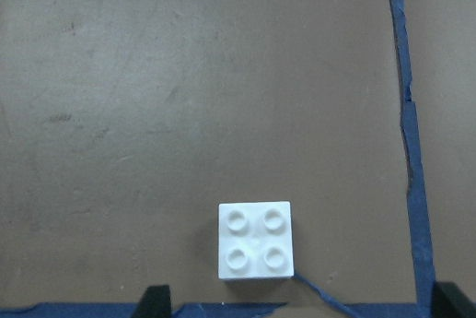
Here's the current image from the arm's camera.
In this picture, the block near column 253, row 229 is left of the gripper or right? left
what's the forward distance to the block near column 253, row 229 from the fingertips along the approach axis 0.024 meters
